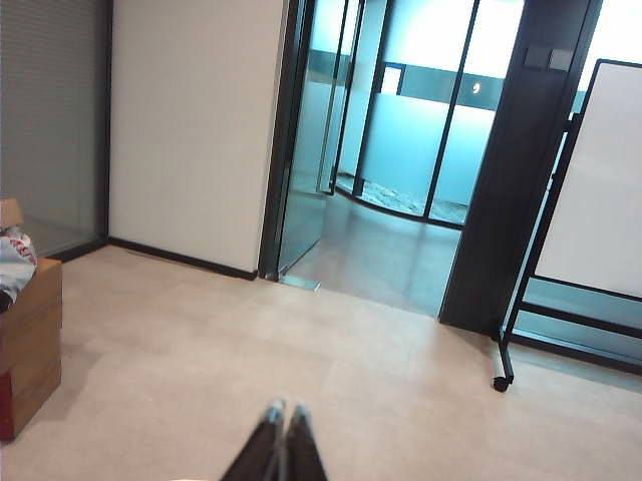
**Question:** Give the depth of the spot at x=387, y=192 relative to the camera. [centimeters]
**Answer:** 409.5 cm

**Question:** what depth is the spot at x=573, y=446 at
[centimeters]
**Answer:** 165.9 cm

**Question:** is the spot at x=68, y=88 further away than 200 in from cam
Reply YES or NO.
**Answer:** NO

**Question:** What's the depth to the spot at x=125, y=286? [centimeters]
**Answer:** 229.4 cm

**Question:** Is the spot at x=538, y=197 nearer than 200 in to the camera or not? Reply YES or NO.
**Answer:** YES

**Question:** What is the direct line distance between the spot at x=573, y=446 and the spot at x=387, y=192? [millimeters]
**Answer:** 2733 mm

